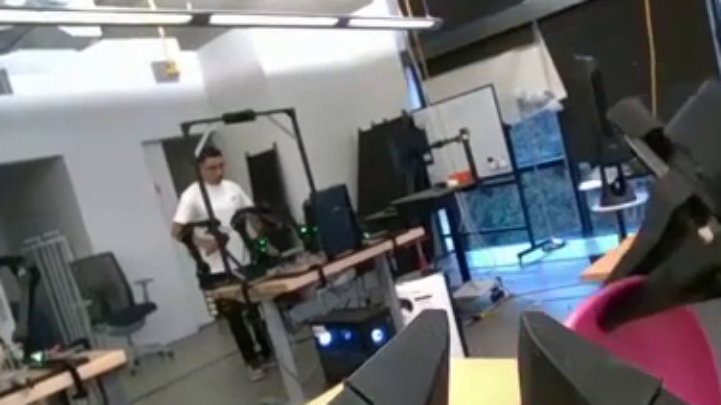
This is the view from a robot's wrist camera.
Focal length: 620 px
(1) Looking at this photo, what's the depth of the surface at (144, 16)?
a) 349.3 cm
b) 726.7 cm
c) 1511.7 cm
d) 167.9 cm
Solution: a
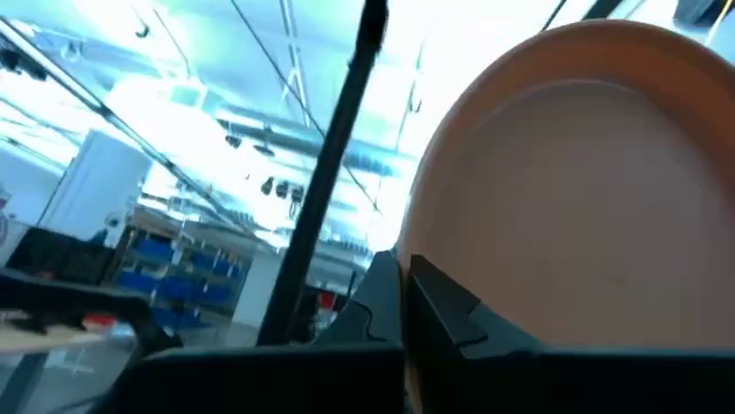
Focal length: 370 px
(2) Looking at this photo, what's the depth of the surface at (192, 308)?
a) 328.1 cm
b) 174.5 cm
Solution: a
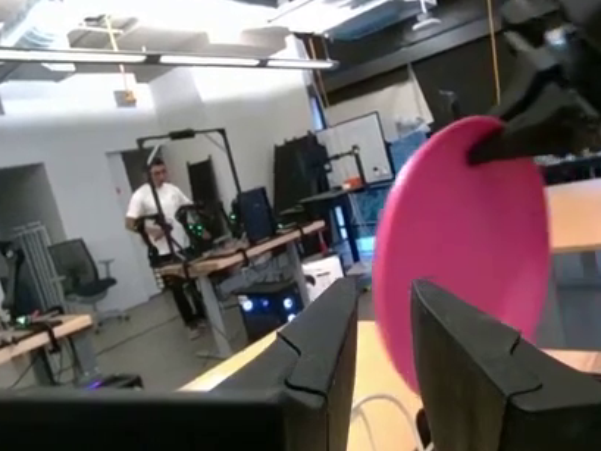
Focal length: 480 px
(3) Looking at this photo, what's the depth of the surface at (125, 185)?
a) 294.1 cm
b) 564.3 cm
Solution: b
